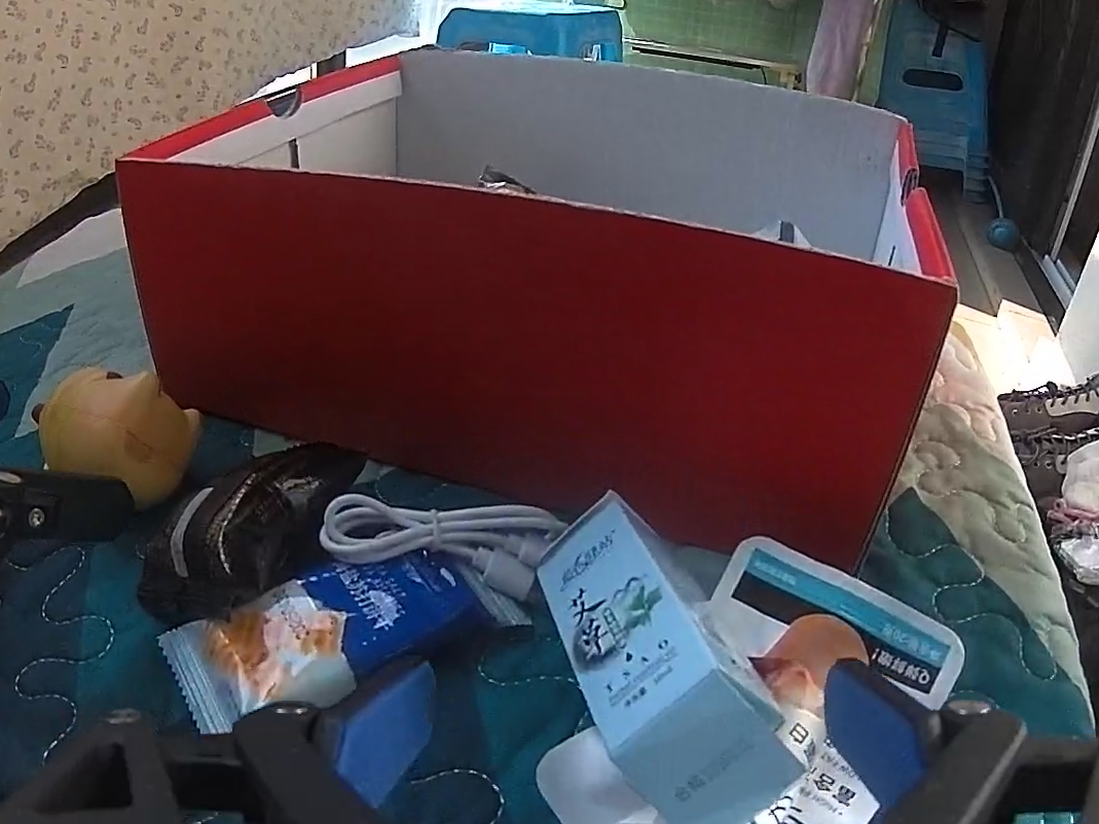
Would it be wrong to call the pale blue carton located at (689, 722) the smaller one compared with the box located at (329, 277)?
[A] yes
[B] no
[B]
Which of the box located at (329, 277) or the pale blue carton located at (689, 722) would need the larger backdrop to be photographed in full?
[A] the box
[B] the pale blue carton
[A]
